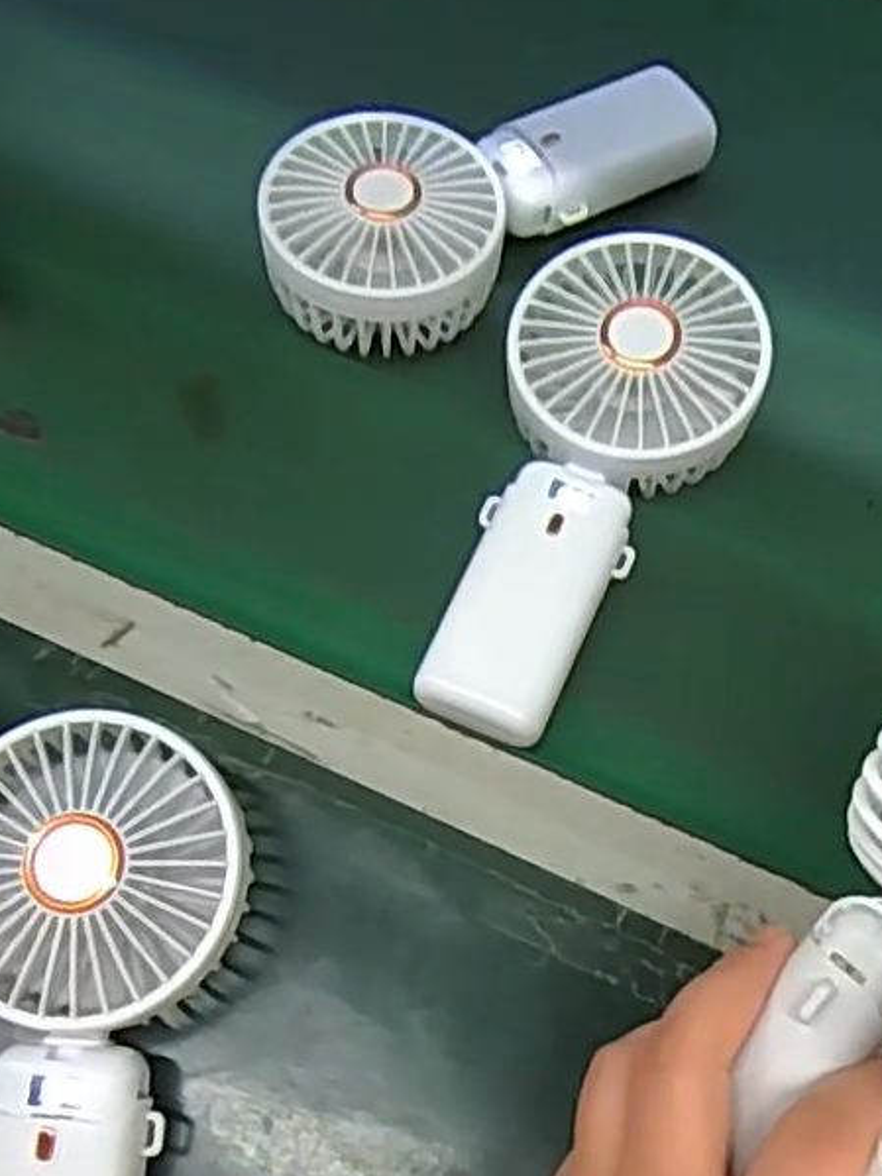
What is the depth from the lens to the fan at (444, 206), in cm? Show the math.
Opposite edges: (255, 218), (716, 148)
Physical span parallel to the image plane ~ 18.0 cm
Span in the image = sqrt((716 - 255)**2 + (218 - 148)**2) = 466 px
Focal length ~ 1160 px
Distance = focal length * physical span / span in the image = 1160 * 18.0 / 466 = 44.8 cm
